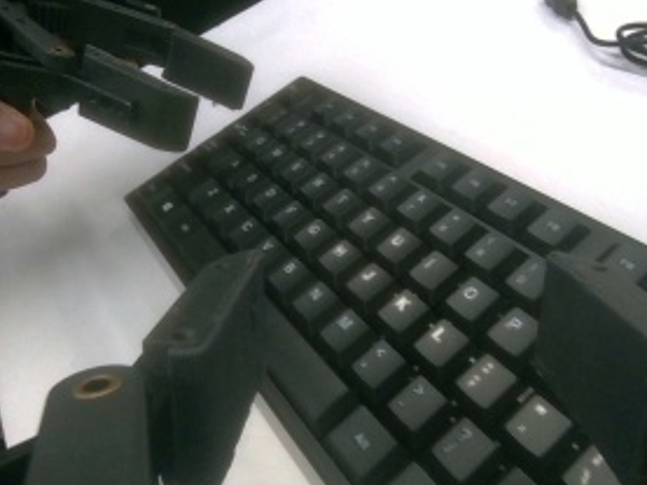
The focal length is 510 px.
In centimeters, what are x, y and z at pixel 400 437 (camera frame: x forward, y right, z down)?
(14.9, 2.3, 5.8)

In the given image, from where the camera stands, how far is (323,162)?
24.4 centimetres

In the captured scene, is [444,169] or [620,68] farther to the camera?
[620,68]

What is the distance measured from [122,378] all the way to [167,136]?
0.138 metres

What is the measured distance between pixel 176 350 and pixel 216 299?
1.5 centimetres

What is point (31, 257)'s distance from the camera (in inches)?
11.85

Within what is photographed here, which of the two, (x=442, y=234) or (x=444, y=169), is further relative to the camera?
(x=444, y=169)

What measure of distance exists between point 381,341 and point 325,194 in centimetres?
8.3

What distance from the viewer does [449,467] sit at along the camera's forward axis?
135 millimetres

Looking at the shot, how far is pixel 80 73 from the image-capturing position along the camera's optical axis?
0.184 meters

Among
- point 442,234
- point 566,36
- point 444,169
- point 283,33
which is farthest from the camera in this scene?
point 283,33

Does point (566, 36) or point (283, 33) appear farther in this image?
point (283, 33)

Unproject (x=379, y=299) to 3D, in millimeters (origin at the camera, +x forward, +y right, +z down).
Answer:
(182, 20, 21)

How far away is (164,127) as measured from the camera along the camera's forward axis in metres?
0.188

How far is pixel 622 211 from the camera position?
19.9 centimetres

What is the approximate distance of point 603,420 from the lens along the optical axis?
76 millimetres

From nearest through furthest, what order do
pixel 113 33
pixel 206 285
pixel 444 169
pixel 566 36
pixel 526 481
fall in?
pixel 206 285
pixel 526 481
pixel 444 169
pixel 113 33
pixel 566 36

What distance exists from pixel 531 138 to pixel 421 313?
0.126 metres

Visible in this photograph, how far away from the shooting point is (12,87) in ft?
0.586

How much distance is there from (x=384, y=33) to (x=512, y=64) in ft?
0.355

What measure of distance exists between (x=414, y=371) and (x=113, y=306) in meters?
0.160

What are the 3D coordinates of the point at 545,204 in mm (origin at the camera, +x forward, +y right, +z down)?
(186, 84, -15)

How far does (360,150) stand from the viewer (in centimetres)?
24.3
